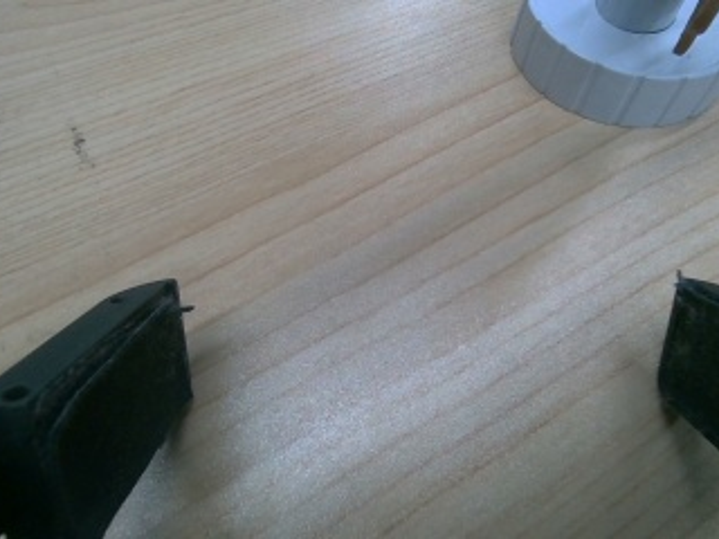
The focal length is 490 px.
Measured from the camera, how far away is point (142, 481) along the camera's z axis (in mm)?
88

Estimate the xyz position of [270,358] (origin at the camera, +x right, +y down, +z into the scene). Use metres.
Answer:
(-0.018, 0.018, 0.098)

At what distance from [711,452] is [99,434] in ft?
0.332

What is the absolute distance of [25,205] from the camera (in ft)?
0.382

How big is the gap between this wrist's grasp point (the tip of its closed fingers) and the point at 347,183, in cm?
3.2

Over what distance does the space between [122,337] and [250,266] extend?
0.041 meters

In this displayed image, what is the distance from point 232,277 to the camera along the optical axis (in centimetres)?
10.6

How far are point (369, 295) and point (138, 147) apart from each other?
0.233 ft

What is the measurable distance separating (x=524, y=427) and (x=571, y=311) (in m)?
0.027

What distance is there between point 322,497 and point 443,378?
3.1 centimetres

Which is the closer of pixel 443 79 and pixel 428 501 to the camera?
pixel 428 501

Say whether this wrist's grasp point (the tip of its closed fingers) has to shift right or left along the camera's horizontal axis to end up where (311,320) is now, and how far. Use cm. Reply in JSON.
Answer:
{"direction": "left", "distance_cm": 2.2}

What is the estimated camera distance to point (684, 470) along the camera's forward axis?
8.5cm

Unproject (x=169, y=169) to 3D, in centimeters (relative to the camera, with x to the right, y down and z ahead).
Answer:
(-4.6, -2.4, 12.0)

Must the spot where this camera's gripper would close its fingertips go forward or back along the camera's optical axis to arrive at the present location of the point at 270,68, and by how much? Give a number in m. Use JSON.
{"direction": "forward", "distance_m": 0.021}

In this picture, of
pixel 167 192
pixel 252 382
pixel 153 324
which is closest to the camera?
pixel 153 324

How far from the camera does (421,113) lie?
12.6 centimetres

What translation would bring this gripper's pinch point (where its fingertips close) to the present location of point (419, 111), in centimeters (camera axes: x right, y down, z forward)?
(0.3, -4.9, 1.3)

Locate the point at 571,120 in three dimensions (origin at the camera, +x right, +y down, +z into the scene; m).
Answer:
(0.054, -0.038, 0.123)

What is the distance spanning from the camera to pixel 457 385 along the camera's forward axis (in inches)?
3.70

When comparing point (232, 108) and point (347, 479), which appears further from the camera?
point (232, 108)

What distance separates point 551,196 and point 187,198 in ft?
0.281

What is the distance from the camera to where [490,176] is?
4.57 inches

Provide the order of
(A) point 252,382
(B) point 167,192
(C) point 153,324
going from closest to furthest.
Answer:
(C) point 153,324 → (A) point 252,382 → (B) point 167,192

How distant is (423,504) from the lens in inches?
3.34

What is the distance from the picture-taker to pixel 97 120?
5.03 inches

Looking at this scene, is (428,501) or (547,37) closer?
(428,501)
